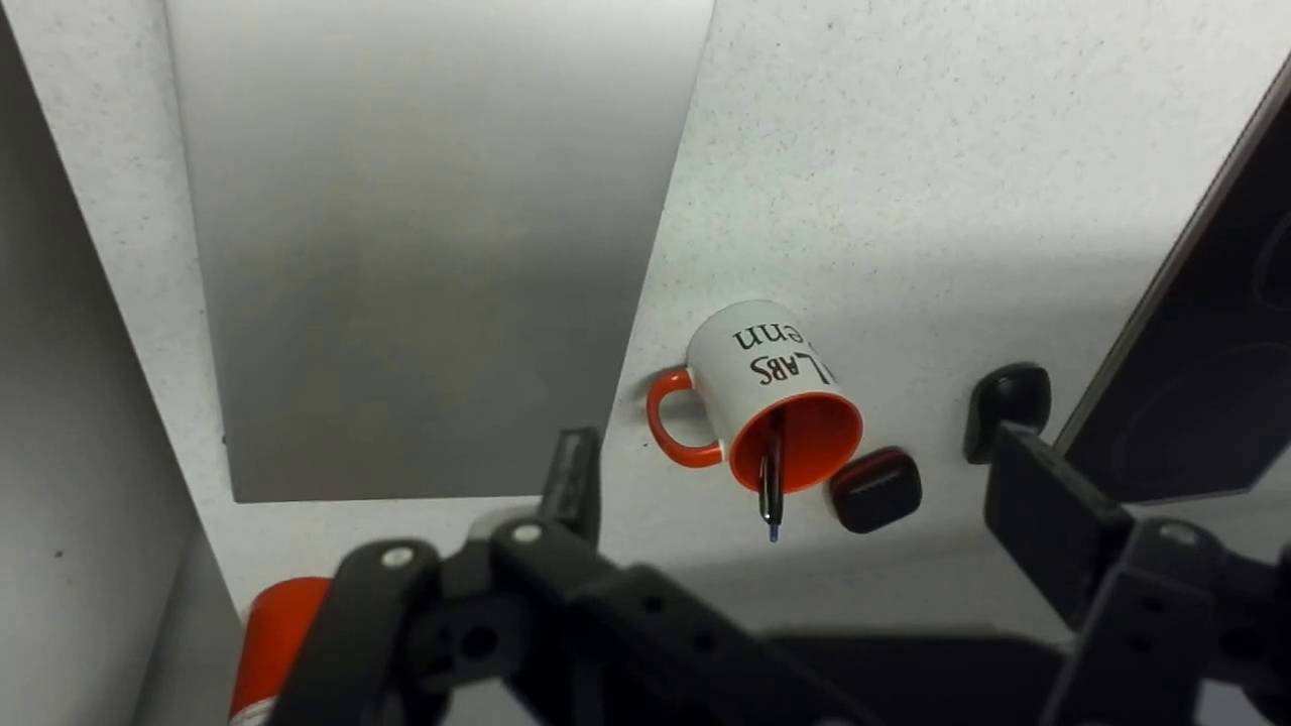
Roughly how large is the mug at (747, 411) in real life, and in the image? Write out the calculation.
True size ≈ 12.1 cm
Edges: (694, 334), (801, 488)
Size in the image = √((801 − 694)² + (488 − 334)²) = 188 px
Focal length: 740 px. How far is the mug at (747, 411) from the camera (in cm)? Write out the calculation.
Distance = focal length × true size / size in the image = 740 × 12.1 / 188 = 47.6 cm
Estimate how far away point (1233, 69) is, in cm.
46.0
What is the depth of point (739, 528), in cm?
63.1
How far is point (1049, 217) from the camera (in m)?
0.50
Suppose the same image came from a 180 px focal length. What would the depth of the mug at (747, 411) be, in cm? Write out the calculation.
Distance = focal length × true size / size in the image = 180 × 12.1 / 188 = 11.6 cm
